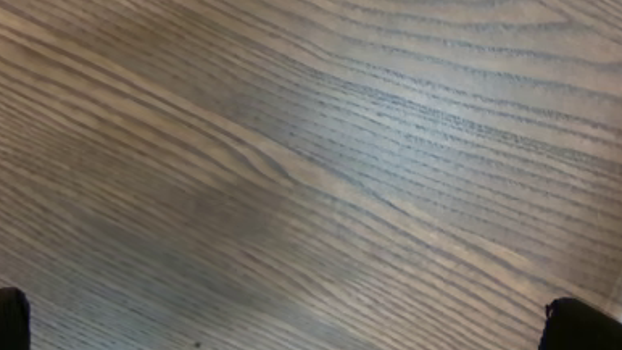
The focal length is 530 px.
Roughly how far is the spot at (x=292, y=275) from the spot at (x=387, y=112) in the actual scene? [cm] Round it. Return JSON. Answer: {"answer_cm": 9}
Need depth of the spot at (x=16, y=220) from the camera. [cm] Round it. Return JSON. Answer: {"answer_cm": 25}
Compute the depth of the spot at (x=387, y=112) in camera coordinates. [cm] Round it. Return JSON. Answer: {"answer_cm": 26}
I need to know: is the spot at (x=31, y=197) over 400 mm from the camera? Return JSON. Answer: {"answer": false}
